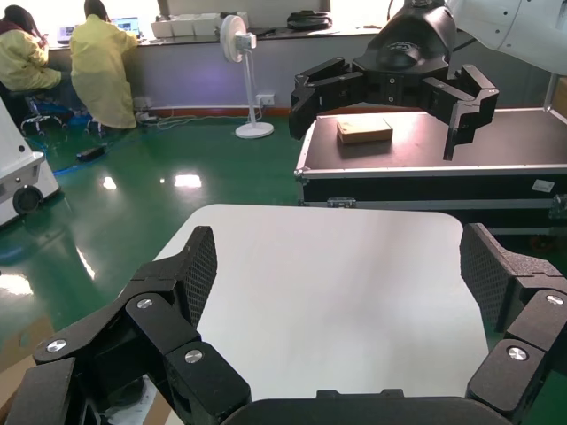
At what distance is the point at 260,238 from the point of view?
78.7 cm

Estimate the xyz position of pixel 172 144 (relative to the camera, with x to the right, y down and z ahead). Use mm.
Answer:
(-950, -584, 3406)

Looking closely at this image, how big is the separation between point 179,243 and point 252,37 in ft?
8.285

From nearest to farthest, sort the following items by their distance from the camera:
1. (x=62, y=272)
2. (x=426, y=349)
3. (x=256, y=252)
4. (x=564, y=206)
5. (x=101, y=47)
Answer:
(x=426, y=349)
(x=256, y=252)
(x=564, y=206)
(x=62, y=272)
(x=101, y=47)

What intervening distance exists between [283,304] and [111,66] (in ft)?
11.740

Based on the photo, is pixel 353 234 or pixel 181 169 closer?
pixel 353 234

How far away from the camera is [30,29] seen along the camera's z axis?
12.188ft

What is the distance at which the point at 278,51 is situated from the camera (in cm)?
341.0

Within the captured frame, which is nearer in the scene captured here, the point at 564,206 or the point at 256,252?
the point at 256,252

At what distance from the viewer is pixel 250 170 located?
114.32 inches

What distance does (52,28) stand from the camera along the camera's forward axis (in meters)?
3.974

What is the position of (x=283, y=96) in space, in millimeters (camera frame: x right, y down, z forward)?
(2, -1085, 3611)

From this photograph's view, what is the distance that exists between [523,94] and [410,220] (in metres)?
2.973

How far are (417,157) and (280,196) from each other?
44.13 inches

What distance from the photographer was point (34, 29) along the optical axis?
3742 millimetres

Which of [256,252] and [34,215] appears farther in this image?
[34,215]

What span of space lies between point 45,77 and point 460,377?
445.8 centimetres

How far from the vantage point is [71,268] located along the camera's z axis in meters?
2.090

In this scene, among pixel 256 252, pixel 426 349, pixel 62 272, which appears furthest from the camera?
pixel 62 272

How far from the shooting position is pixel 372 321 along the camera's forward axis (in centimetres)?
57.5

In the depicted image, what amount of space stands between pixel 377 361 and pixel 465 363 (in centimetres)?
11.7

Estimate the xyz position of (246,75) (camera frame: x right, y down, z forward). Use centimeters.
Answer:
(-29.3, -111.6, 318.2)

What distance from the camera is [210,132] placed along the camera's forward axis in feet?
11.774
